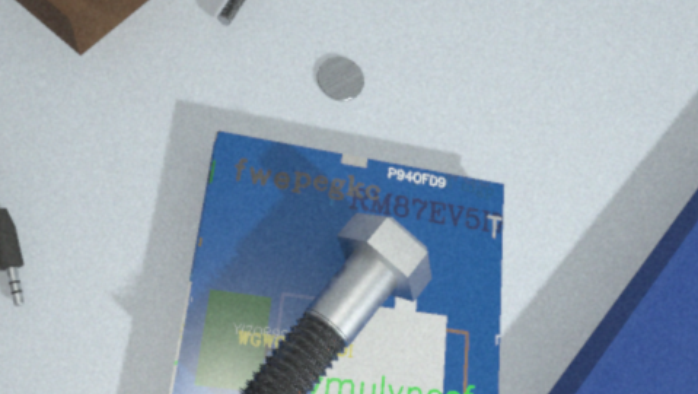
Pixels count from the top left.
range to the coin @ [340, 79] ... 28.6 cm
nearer of the spot at [51, 34] and the plug @ [8, 250] ... the plug @ [8, 250]
the bolt @ [334, 318] to the plug @ [8, 250] straight line ... 11.5 cm
greater camera distance (the spot at [42, 372], the spot at [515, 264]) ... the spot at [515, 264]
depth to the bolt @ [334, 318] ... 21.6 cm
